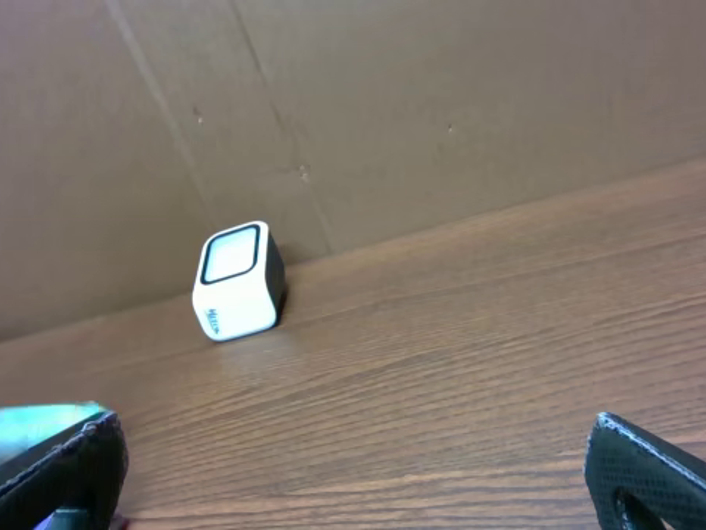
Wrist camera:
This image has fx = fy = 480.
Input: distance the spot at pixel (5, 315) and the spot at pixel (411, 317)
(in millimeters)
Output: About 755 mm, straight-line.
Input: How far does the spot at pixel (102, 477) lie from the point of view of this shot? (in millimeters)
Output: That's 87 mm.
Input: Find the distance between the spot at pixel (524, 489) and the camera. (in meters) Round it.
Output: Depth: 0.27 m.
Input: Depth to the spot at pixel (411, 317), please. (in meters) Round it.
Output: I'd say 0.46 m.
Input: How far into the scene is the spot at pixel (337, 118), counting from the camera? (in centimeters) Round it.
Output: Looks like 58 cm.
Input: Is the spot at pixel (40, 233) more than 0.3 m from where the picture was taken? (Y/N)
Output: Y.
